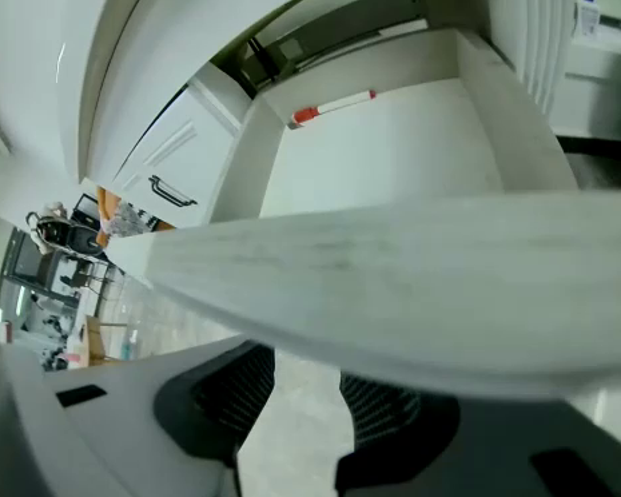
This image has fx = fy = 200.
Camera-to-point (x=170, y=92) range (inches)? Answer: 6.4 inches
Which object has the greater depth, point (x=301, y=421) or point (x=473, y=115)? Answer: Point (x=301, y=421)
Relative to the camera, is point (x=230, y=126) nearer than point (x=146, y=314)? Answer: Yes
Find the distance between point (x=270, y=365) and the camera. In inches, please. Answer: 3.9 inches
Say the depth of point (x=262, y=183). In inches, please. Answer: 9.2 inches
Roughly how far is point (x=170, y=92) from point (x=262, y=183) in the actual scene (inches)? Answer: 6.1 inches
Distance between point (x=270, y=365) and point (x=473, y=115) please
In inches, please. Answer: 9.7 inches
